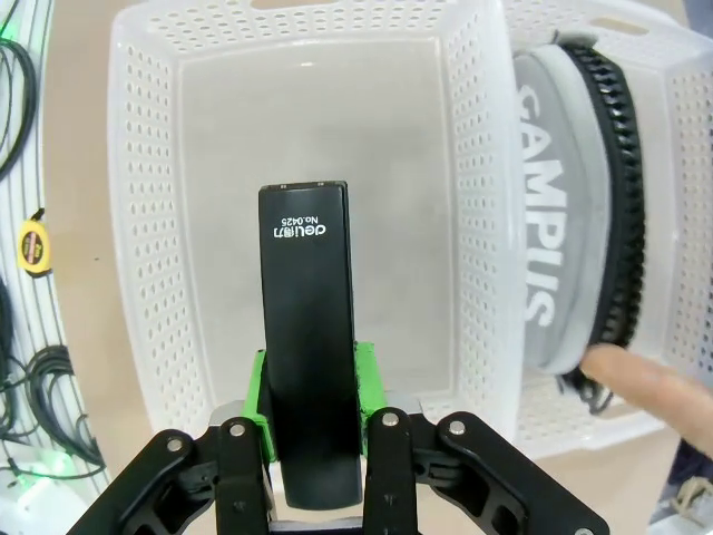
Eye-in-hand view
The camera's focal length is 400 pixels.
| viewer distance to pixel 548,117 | 19.7 cm. |
